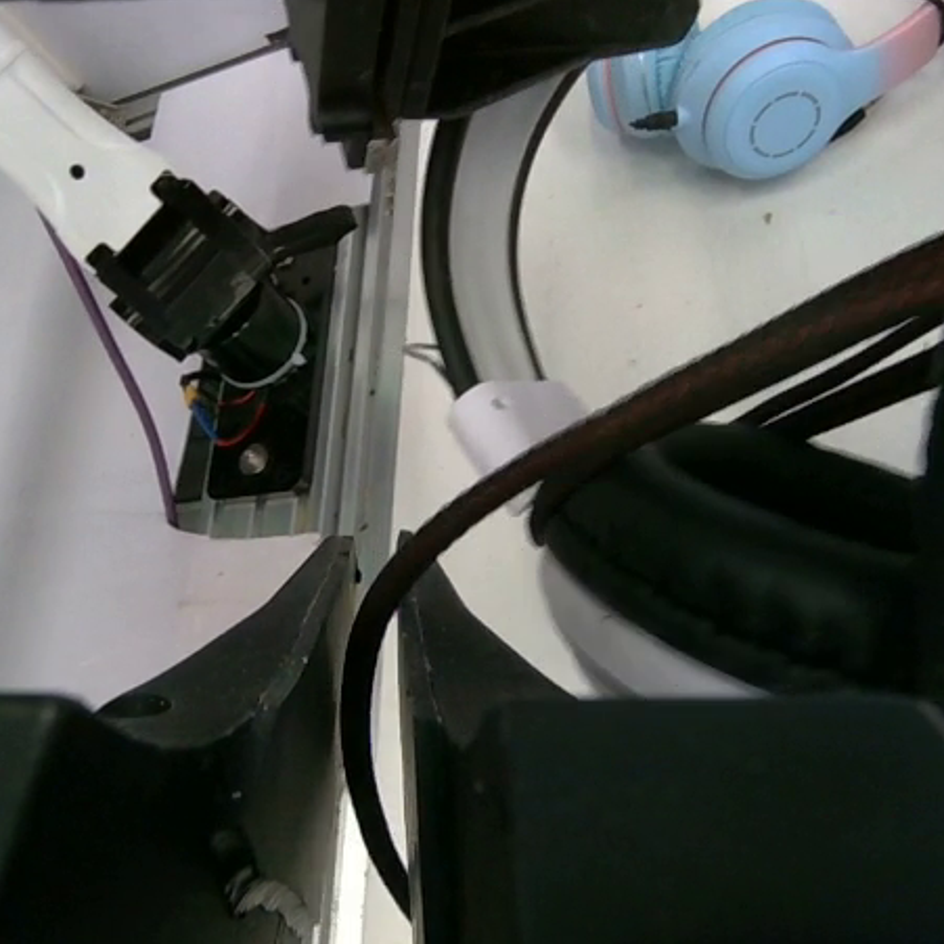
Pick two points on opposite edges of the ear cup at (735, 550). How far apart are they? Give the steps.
Real size ≈ 5.8 cm
Endpoints: (571, 499), (908, 605)
Apparent size = sqrt((908 - 571)^2 + (605 - 499)^2) = 353 px
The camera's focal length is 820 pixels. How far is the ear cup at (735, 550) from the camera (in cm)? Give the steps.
Depth = focal length * real size / apparent size = 820 * 5.8 / 353 = 13.5 cm
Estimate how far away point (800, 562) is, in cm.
12.6
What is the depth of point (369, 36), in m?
0.145
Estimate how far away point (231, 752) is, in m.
0.056
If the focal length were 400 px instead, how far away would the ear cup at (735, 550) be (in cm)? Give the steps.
Depth = focal length * real size / apparent size = 400 * 5.8 / 353 = 6.6 cm
